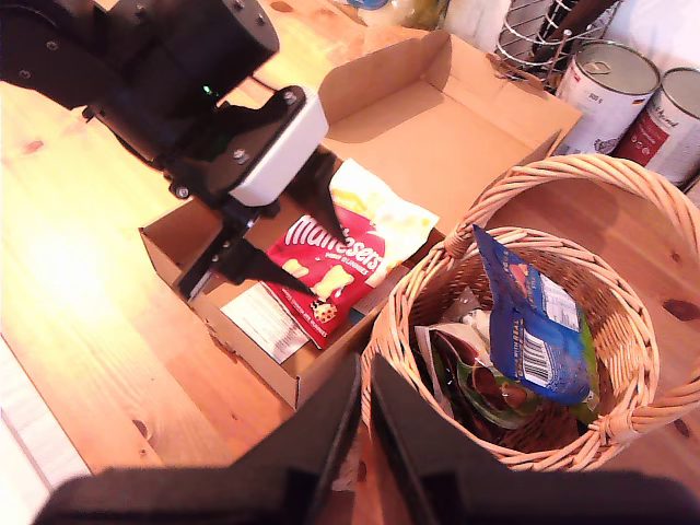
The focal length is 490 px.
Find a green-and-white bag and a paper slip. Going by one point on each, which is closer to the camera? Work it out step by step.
Green-and-white bag: pixel (476, 376), depth ≈ 37.6 cm
Paper slip: pixel (266, 322), depth ≈ 46.3 cm
Depths: 37.6 < 46.3
Closer to the camera: green-and-white bag
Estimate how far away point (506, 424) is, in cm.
37.8
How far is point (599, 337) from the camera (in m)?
0.409
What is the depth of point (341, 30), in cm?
75.8
